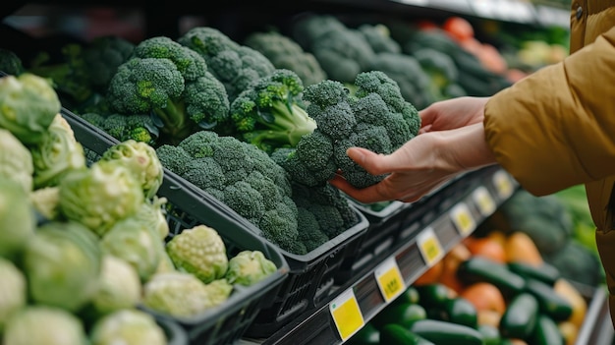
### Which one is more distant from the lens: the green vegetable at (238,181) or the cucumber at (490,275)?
cucumber

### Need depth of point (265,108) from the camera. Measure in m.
1.33

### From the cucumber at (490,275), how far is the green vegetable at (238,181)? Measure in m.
0.86

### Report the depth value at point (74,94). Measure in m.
1.42

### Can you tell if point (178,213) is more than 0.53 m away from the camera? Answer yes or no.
yes

